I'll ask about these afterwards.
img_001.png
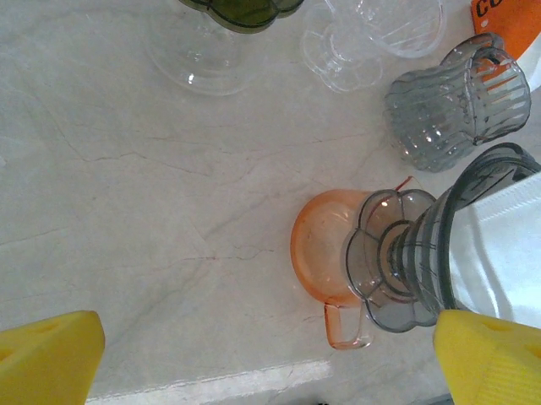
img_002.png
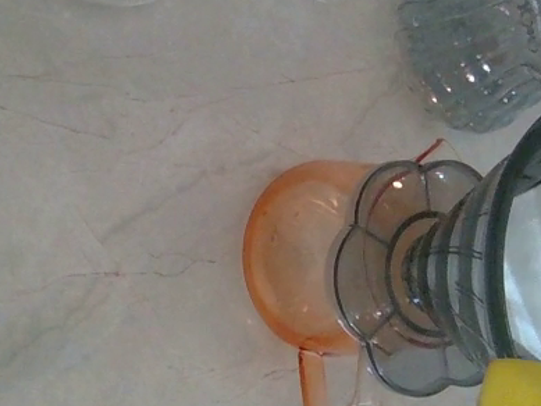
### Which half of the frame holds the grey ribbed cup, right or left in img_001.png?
right

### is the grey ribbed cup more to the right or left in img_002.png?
right

